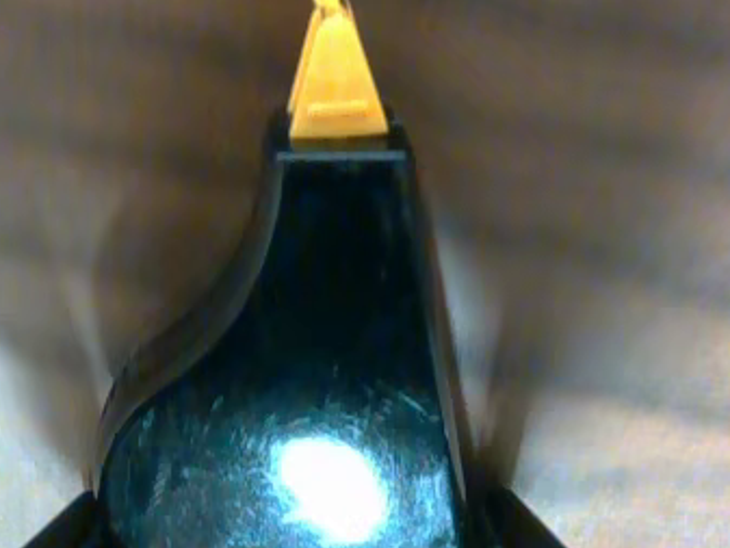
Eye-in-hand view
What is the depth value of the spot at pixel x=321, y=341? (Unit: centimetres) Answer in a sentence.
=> The spot at pixel x=321, y=341 sits about 6.4 cm away.
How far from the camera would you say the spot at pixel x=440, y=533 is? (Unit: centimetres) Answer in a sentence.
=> The depth is 7.2 cm.
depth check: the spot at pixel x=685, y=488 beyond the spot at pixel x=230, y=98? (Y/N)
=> Y.
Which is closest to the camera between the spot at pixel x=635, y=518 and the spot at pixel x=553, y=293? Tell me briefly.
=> Closer: the spot at pixel x=553, y=293
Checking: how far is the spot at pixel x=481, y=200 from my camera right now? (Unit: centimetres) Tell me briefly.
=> Around 7.3 cm.
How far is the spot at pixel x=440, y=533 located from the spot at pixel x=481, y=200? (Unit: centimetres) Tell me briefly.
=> Around 3.4 cm, point to point.
